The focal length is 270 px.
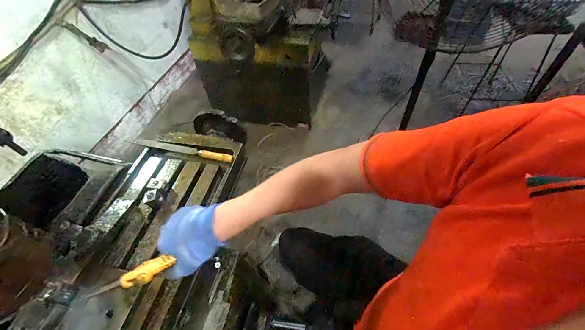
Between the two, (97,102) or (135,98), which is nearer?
(97,102)

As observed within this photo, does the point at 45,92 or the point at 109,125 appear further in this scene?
the point at 109,125

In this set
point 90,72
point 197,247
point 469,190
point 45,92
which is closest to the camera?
point 469,190

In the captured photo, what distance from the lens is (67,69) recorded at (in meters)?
1.45

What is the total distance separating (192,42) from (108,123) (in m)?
0.78

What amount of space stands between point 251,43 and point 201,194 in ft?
2.57

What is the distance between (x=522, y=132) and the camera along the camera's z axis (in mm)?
207

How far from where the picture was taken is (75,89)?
151.2 cm

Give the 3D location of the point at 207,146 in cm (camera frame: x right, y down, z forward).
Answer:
(-20.6, -4.4, 65.5)

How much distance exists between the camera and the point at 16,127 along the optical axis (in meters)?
1.26

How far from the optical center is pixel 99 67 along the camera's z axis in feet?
5.29

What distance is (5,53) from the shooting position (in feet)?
3.98

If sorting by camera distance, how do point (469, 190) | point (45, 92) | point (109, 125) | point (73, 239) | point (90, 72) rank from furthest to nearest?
1. point (109, 125)
2. point (90, 72)
3. point (45, 92)
4. point (73, 239)
5. point (469, 190)

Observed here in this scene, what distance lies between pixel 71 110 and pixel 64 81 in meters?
0.16

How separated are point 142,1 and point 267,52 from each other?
3.835ft

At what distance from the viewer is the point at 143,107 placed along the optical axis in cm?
197.1

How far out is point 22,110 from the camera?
1285 mm

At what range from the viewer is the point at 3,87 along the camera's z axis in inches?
47.71

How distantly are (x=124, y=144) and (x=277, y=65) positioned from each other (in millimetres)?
1313

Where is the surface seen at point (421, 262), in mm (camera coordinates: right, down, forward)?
(144, 109, 302)

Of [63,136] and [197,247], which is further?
[63,136]

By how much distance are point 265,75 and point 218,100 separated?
53.7cm

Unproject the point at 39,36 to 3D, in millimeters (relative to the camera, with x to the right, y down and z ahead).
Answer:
(-1215, -616, 1296)
